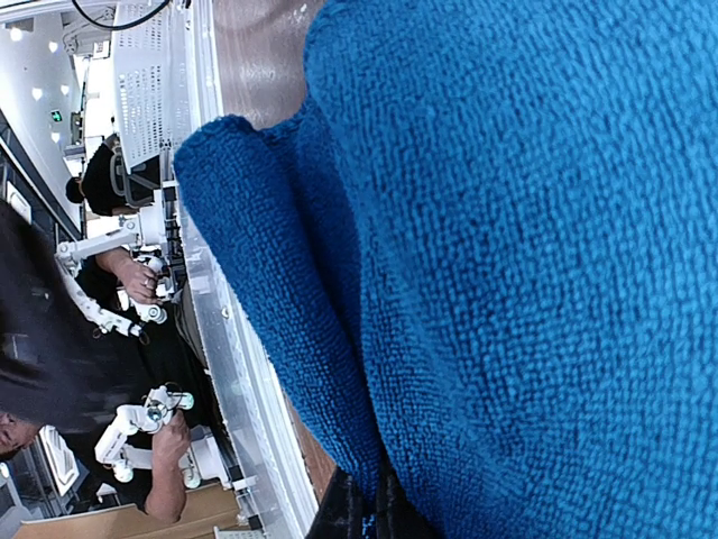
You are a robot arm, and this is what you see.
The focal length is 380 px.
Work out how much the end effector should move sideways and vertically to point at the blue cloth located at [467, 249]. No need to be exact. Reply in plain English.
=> The planar move that aligns the end effector with the blue cloth is 1 cm right and 7 cm up.
